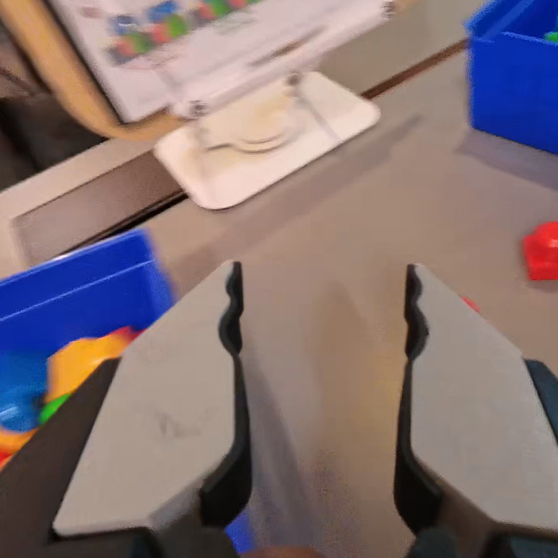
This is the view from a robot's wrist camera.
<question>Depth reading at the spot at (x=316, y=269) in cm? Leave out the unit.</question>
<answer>38.0</answer>
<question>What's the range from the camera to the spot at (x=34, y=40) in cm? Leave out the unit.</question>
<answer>29.8</answer>
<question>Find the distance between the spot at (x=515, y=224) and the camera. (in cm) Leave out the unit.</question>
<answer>35.9</answer>
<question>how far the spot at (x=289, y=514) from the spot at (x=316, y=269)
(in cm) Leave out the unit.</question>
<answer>19.5</answer>
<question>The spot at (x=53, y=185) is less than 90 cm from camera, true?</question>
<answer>yes</answer>
